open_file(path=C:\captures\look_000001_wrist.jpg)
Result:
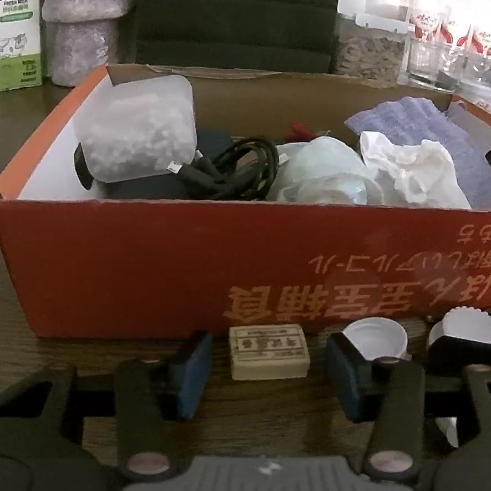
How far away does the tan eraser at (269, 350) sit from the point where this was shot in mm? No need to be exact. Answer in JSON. {"estimate_mm": 162}
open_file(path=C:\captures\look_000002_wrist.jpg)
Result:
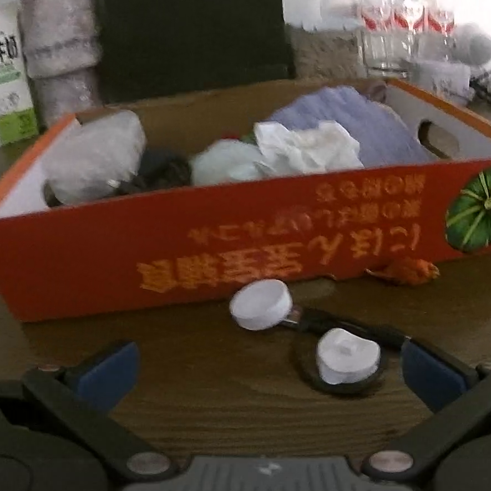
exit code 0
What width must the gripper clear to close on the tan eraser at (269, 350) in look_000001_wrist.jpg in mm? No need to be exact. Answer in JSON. {"estimate_mm": 32}
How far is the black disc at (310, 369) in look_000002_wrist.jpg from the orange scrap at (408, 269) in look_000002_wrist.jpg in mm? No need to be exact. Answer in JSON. {"estimate_mm": 85}
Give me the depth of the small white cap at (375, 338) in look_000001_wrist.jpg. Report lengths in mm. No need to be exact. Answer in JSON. {"estimate_mm": 173}
